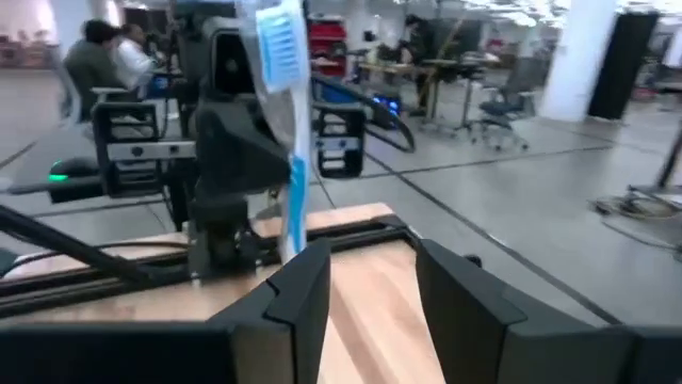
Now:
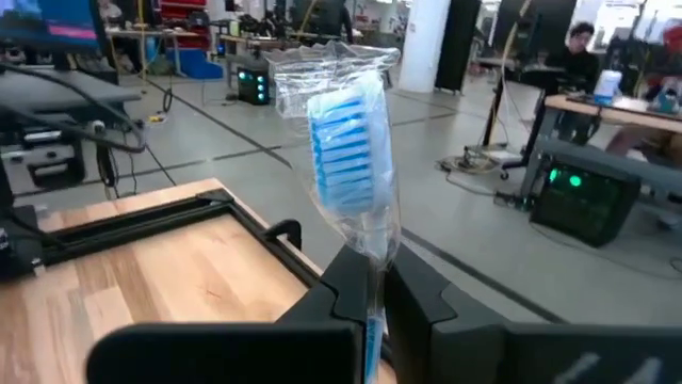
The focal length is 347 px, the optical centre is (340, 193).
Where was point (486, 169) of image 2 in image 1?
[661, 215]
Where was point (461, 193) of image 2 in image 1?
[624, 241]
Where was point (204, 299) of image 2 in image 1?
[394, 322]
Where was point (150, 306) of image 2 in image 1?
[349, 320]
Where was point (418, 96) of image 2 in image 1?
[564, 125]
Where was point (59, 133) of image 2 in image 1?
moved
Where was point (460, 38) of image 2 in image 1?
[626, 60]
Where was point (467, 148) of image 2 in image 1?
[632, 189]
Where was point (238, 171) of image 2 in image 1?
[369, 192]
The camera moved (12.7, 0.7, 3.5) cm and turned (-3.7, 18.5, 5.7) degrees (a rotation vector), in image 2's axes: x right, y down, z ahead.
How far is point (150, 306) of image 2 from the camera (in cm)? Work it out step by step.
In image 1: (349, 320)
Lens distortion: small
With the camera's turn undone = (349, 320) rotated by (3.7, -18.5, -5.7) degrees = (247, 304)
Parallax in x = 247 − 150 = 97 px
Pixels from centre = 247 − 340 = -93 px
Depth = (focal length × move right − pixels from centre × move ahead) / parallax = (347 × 12.7 − (-93) × 3.5) / 97 = (4406.9 − (-325.5)) / 97 = 4732.4 / 97 = 48.8 cm
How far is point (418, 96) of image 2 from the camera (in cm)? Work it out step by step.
In image 1: (564, 125)
Lens distortion: small
With the camera's turn undone = (564, 125) rotated by (3.7, -18.5, -5.7) degrees = (423, 98)
Parallax in x = 423 − 418 = 5 px, too small to triangulate
Depth ≈ 604.8 cm
